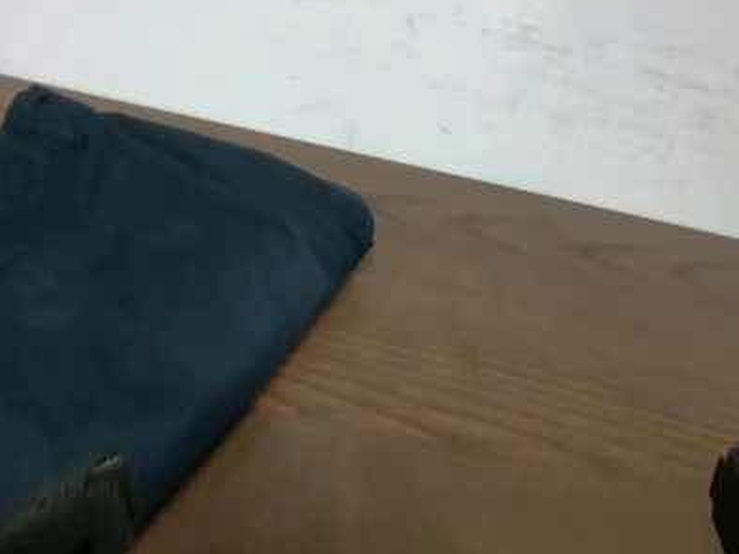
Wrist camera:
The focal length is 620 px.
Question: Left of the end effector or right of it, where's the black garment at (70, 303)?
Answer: left

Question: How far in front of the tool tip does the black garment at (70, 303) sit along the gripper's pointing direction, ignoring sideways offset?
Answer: 7.0 inches

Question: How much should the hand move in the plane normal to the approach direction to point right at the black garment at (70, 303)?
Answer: 6.5 inches to the left, then 2.8 inches down

